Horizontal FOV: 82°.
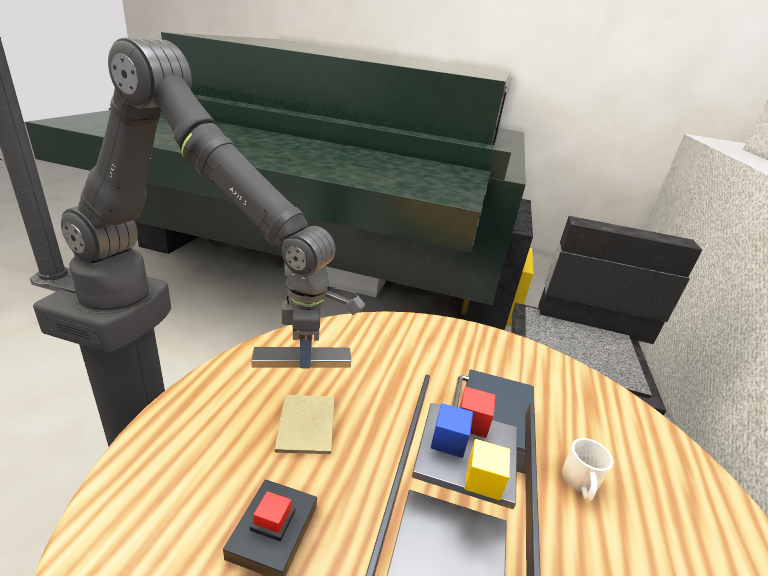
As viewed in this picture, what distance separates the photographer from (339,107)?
7.753 feet

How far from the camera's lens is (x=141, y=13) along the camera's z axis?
378.6 centimetres

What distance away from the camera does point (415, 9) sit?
323.0cm

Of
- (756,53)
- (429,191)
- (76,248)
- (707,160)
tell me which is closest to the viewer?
(76,248)

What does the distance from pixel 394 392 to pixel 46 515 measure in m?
1.288

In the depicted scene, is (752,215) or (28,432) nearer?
(28,432)

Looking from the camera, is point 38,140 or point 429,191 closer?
point 429,191

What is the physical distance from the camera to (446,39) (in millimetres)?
3264

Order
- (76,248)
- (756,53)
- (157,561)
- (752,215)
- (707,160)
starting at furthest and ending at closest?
(756,53) → (707,160) → (752,215) → (76,248) → (157,561)

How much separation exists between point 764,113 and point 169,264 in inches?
140.99

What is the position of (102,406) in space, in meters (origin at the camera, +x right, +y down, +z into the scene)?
(-0.748, 0.315, 1.168)

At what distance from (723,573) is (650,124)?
3.222m

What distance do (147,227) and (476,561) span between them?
10.077 ft

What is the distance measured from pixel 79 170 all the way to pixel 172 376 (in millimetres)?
3394

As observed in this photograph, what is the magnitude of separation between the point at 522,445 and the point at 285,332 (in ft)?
2.175

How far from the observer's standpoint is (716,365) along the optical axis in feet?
6.203

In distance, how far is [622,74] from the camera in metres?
3.074

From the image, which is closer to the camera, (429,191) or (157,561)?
(157,561)

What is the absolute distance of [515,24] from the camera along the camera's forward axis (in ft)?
10.198

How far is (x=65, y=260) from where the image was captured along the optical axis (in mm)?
2816

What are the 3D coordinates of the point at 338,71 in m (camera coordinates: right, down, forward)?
(-0.236, -1.123, 2.281)

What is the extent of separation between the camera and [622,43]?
117.94 inches

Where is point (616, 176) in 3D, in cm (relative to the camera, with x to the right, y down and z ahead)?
(178.6, -85.6, 337.7)
